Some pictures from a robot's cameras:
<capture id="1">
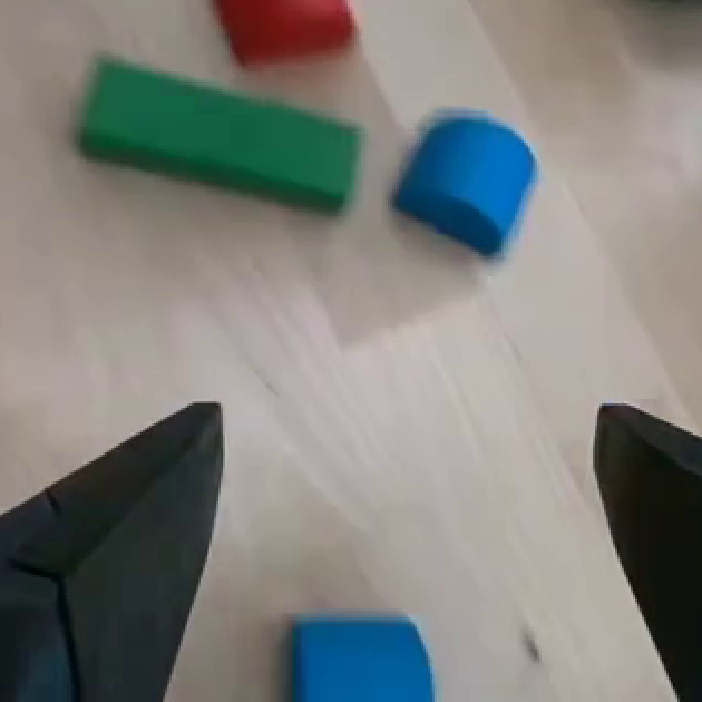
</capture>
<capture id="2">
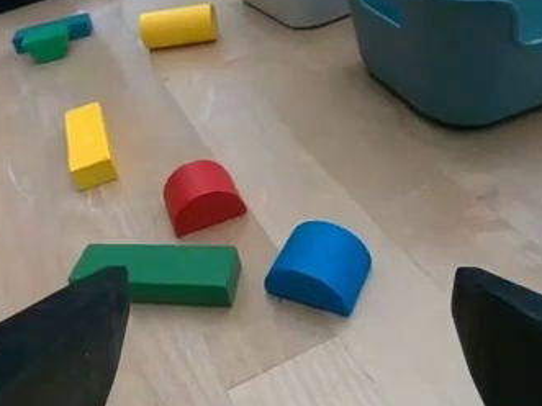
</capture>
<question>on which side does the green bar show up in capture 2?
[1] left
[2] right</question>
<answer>1</answer>
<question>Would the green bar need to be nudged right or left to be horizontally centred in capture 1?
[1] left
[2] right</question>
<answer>2</answer>
